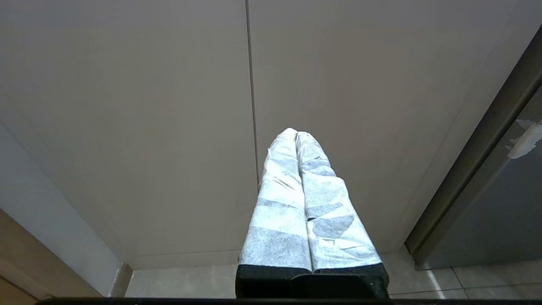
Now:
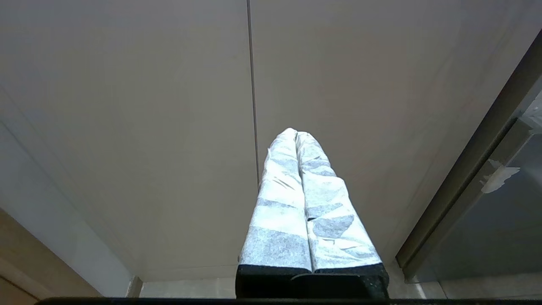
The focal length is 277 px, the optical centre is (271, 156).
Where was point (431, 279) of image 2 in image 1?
[444, 266]
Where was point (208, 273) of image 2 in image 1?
[203, 260]
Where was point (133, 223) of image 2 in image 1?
[120, 202]
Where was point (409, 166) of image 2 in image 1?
[422, 136]
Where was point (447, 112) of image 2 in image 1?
[468, 70]
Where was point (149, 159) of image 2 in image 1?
[134, 124]
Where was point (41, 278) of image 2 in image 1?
[15, 257]
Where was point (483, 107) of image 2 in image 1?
[509, 64]
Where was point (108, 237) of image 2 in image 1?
[93, 218]
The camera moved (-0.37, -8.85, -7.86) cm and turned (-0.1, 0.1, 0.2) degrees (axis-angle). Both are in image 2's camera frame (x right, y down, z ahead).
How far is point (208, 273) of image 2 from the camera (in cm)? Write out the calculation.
Same point in image 1: (203, 260)
Lens distortion: small
Corrected for the turn = (203, 260) rotated by (0.1, -0.1, -0.2) degrees = (203, 260)
Shift in y = 260 - 273 = -13 px
Pixels from centre = 260 - 156 = 104 px
Depth = (focal length * move down - pixels from centre * move ahead) / shift = (277 * (-8.85) - 104 * (-7.86)) / (-13) = (-2451.45 - (-817.44)) / (-13) = -1634.01 / (-13) = 125.7 cm
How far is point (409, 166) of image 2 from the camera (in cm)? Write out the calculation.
Same point in image 1: (422, 136)
Lens distortion: small
Corrected for the turn = (422, 136) rotated by (0.1, -0.1, -0.2) degrees = (421, 135)
Shift in y = 135 - 166 = -31 px
Pixels from centre = 135 - 156 = -21 px
Depth = (focal length * move down - pixels from centre * move ahead) / shift = (277 * (-8.85) - (-21) * (-7.86)) / (-31) = (-2451.45 - 165.06) / (-31) = -2616.51 / (-31) = 84.4 cm
